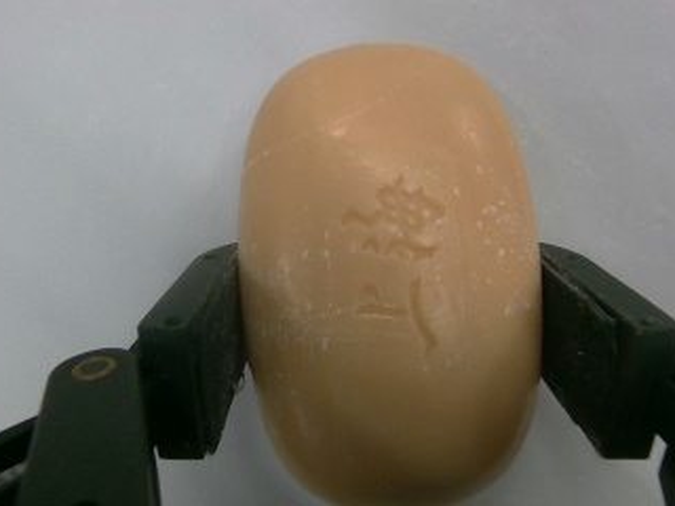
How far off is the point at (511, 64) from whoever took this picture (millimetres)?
approximately 105 millimetres
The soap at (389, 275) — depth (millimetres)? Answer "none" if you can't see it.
approximately 70 millimetres
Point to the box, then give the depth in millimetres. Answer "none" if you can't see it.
none
